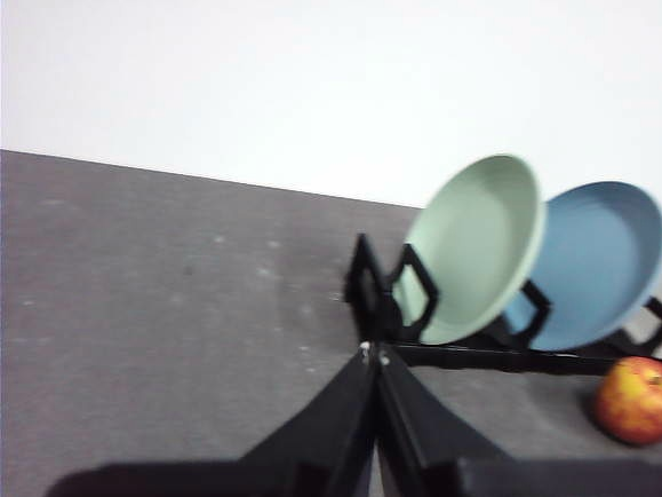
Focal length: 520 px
| Cam view up-or-down from the gripper axis for the apple | Down. |
| gripper tip distance to the green plate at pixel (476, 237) | 0.41 m. |
| the apple side relative to gripper (left/right) | Right. |
| TCP approach offset of the apple | 0.25 m. |
